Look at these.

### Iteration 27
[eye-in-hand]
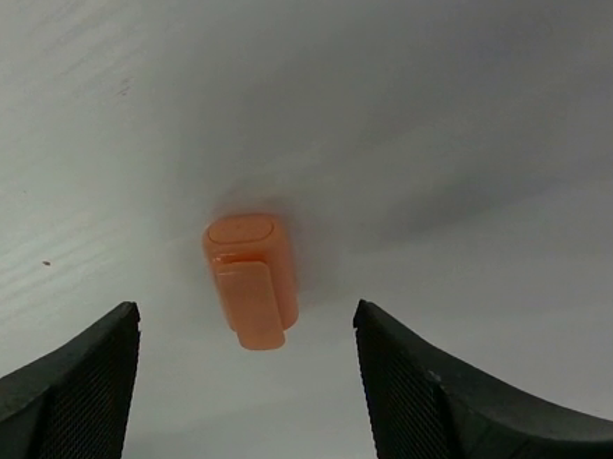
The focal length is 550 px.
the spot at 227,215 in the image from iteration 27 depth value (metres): 0.16

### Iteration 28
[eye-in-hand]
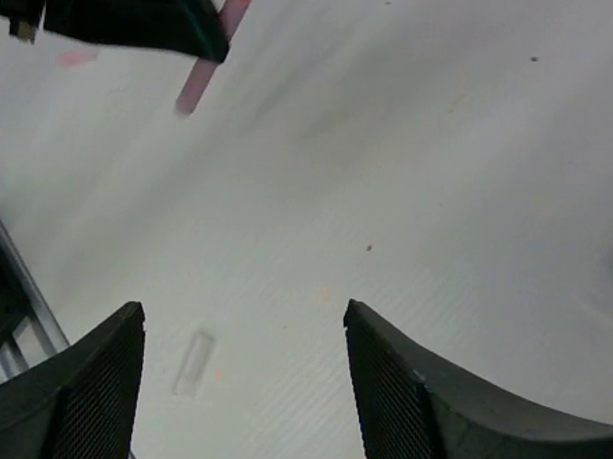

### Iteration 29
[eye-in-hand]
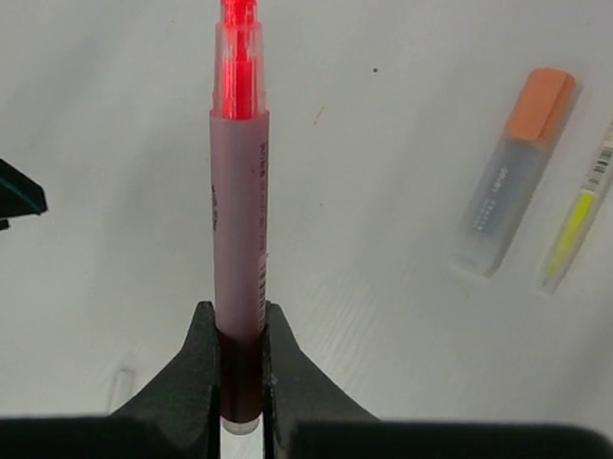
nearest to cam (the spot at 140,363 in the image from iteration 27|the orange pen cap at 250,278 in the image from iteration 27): orange pen cap at 250,278 in the image from iteration 27

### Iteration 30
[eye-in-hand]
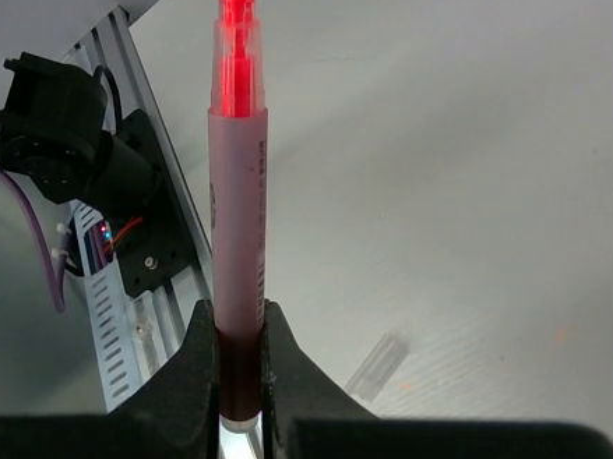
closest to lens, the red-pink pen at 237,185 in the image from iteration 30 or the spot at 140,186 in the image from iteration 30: red-pink pen at 237,185 in the image from iteration 30
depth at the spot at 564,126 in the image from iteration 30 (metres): 0.34
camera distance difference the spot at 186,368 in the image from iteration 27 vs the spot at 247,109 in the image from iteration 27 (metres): 0.08
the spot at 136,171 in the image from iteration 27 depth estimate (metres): 0.14
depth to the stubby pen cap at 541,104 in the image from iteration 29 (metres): 0.30
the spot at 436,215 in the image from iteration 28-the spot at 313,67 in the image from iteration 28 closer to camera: spot at 436,215 in the image from iteration 28
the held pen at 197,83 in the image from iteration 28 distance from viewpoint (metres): 0.30
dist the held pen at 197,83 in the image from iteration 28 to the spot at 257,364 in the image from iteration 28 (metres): 0.17
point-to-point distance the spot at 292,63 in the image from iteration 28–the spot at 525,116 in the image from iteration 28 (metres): 0.16
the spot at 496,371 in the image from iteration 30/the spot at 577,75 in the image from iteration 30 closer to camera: spot at 496,371 in the image from iteration 30
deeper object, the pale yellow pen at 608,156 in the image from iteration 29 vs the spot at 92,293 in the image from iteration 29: spot at 92,293 in the image from iteration 29
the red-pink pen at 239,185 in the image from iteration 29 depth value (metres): 0.10
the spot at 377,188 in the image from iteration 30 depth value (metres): 0.38
